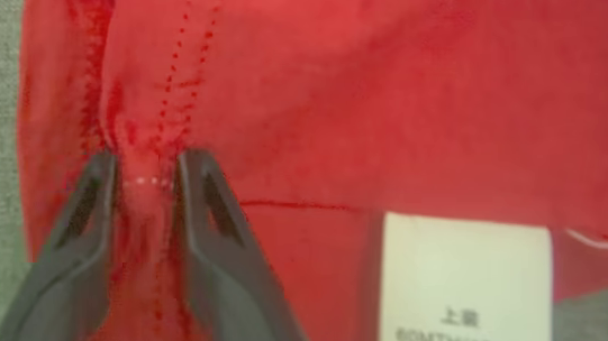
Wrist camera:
The spot at (87, 267) from the red cloth garment at (432, 6), distance?
8.8 centimetres

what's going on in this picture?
a gripper's two dark fingers are at a stitched part of a red garment, which has a white label with dark printing on it.

Looking at this photo, would you say the spot at (87, 267) is nearer to the camera than the red cloth garment at (432, 6)? Return a boolean.
true

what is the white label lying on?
the red fabric

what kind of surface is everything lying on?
it looks like a plain greyish surface with a fabric-like texture.

What's the spatial distance between the spot at (51, 10) and the spot at (51, 20)?
0.2 centimetres

